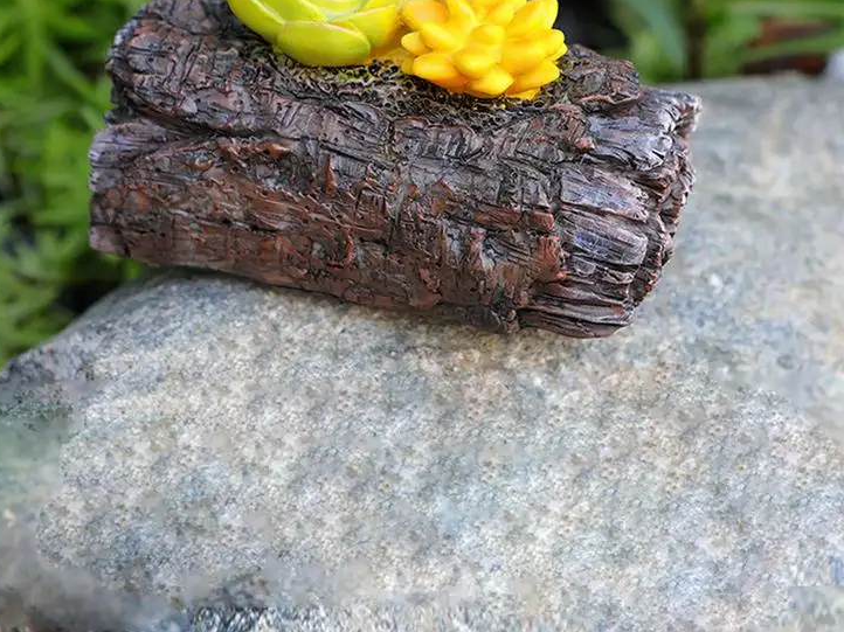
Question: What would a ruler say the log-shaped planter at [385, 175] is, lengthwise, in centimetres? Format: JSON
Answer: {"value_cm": 10.1}

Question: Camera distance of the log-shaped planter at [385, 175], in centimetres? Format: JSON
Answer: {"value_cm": 28.2}

